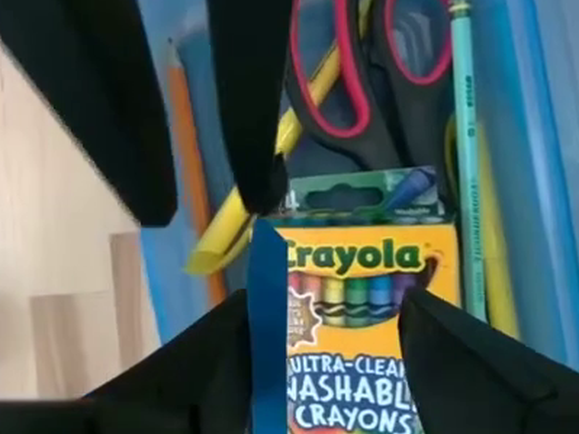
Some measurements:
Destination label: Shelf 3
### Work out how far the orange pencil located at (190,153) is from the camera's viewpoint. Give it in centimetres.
20.2 centimeters

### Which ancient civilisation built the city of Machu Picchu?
Machu Picchu was built by the Inca civilisation.

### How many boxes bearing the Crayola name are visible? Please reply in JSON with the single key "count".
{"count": 1}

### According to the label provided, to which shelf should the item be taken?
Shelf 3

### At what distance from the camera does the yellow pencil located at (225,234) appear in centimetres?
19.0 centimeters

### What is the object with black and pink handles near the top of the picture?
It is a pair of scissors.

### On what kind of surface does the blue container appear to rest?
A light wooden surface

